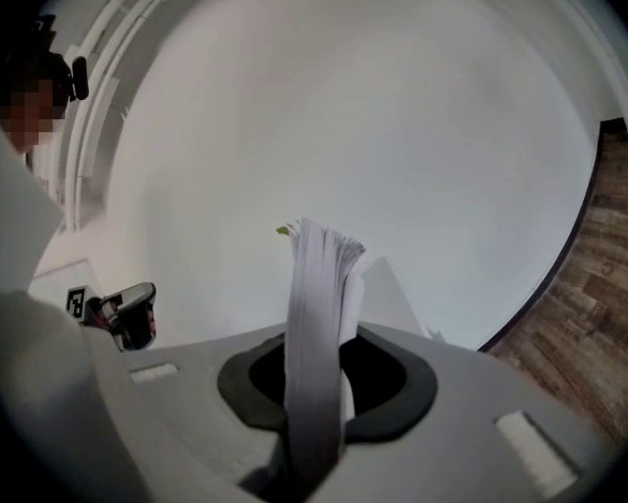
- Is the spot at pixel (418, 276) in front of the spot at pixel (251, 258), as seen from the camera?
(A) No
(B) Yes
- (B) Yes
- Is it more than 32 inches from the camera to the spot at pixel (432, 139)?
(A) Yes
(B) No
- (B) No
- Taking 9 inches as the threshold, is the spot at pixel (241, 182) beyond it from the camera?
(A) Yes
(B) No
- (A) Yes
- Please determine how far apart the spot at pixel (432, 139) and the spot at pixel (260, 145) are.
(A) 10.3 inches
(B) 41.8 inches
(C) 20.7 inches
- (C) 20.7 inches
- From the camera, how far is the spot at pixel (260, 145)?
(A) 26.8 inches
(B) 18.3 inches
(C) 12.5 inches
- (B) 18.3 inches
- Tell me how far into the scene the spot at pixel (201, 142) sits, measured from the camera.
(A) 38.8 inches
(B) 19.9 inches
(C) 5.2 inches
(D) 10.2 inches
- (B) 19.9 inches
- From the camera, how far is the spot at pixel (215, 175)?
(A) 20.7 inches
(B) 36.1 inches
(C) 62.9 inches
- (A) 20.7 inches
